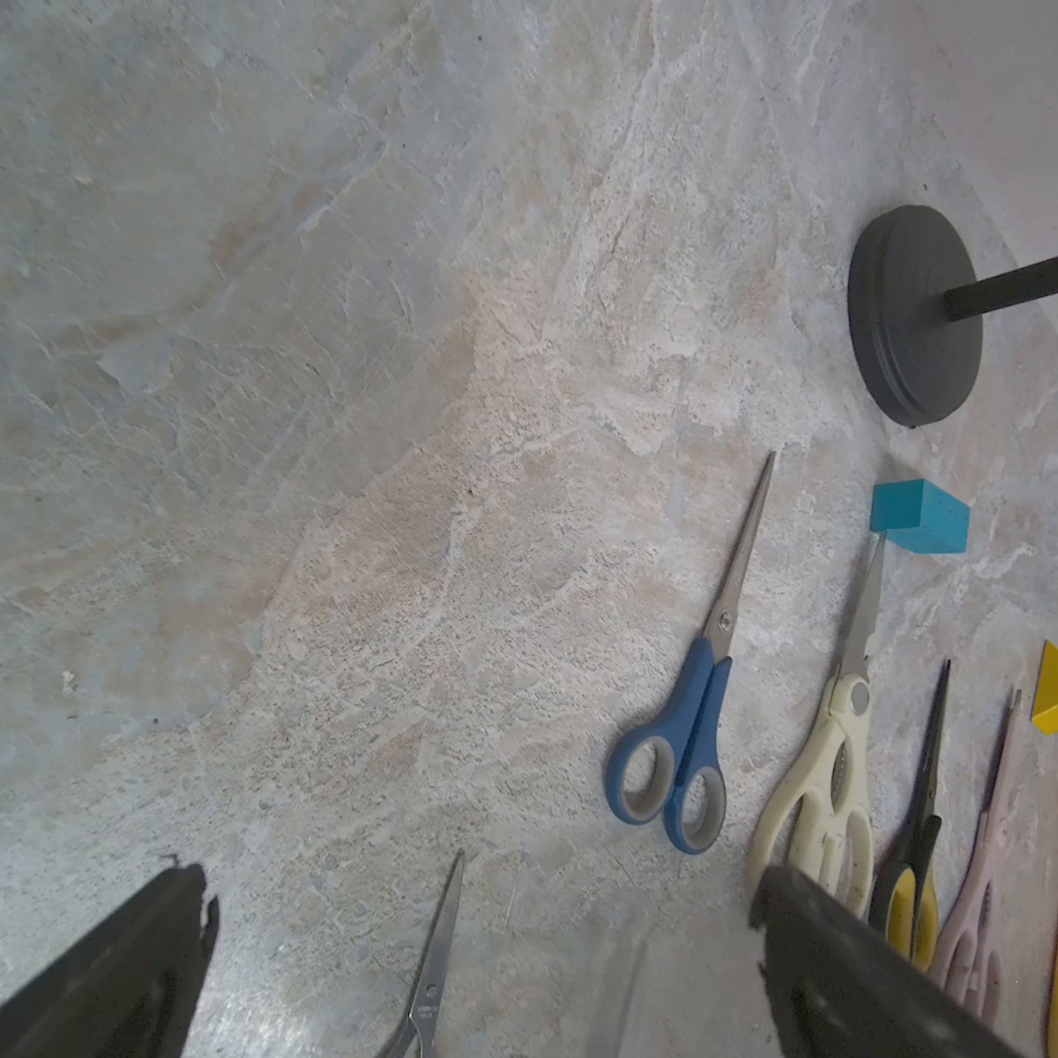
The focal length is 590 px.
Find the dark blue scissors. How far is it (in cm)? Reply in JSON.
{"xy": [681, 733], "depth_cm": 23.9}
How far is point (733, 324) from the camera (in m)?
0.270
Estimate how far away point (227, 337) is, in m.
0.169
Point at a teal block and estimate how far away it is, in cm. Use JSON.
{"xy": [917, 512], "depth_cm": 30.0}
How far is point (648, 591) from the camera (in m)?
0.243
